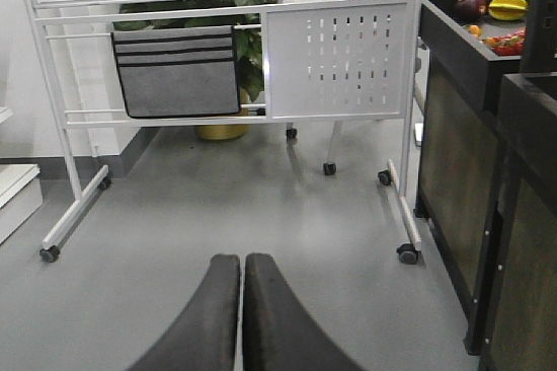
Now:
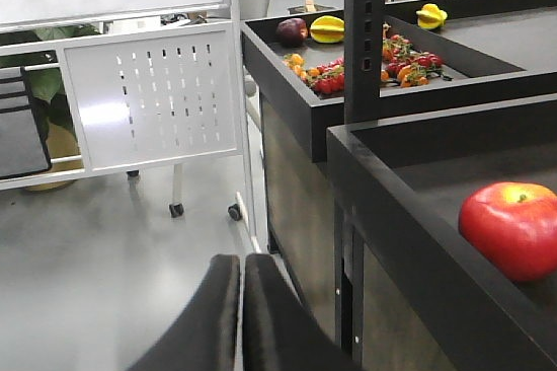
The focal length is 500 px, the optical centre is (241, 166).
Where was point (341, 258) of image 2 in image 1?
[495, 201]
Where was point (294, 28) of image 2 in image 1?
[473, 4]
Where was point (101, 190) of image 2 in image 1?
[263, 145]
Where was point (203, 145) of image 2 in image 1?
[369, 106]
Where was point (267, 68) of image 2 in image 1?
[446, 33]
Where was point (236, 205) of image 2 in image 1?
[387, 171]
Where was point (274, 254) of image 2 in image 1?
[419, 218]
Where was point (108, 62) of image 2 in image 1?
[300, 26]
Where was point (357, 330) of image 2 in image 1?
[502, 259]
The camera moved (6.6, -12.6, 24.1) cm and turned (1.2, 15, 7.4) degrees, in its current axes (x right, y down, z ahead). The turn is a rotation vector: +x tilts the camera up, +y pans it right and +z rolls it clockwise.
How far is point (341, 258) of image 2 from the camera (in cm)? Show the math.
In image 1: (495, 201)
Lens distortion: small
Without the rotation = (495, 201) rotated by (-1.2, -15, -7.4) degrees = (350, 186)
Shift in y = 186 − 258 = -72 px
Pixels from centre = 186 − 166 = 20 px
Depth = (focal length × move down − pixels from centre × move ahead) / shift = (500 × (-12.6) − 20 × 24.1) / (-72) = (-6300 − 482) / (-72) = -6782 / (-72) = 94.2 cm
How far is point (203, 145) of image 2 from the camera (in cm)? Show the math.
In image 1: (369, 106)
Lens distortion: small
Without the rotation = (369, 106) rotated by (-1.2, -15, -7.4) degrees = (228, 111)
Shift in y = 111 − 145 = -34 px
Pixels from centre = 111 − 166 = -55 px
Depth = (focal length × move down − pixels from centre × move ahead) / shift = (500 × (-12.6) − (-55) × 24.1) / (-34) = (-6300 − (-1325.5)) / (-34) = -4974.5 / (-34) = 146.3 cm
